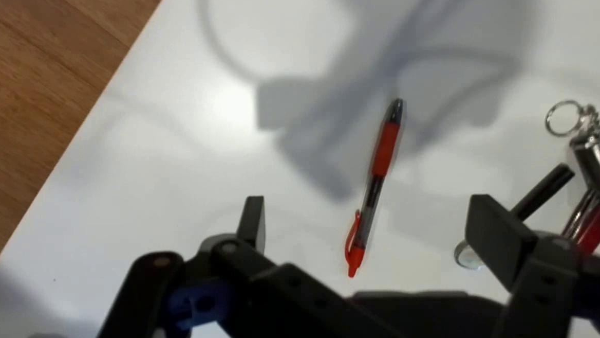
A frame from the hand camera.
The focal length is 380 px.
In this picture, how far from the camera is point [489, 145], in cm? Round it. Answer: ~30 cm
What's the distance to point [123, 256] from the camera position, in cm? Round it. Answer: ~31 cm
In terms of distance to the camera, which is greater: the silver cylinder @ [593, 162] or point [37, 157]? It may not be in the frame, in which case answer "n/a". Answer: Point [37, 157]
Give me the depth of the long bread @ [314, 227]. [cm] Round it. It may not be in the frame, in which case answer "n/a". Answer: n/a
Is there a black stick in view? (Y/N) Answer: Y
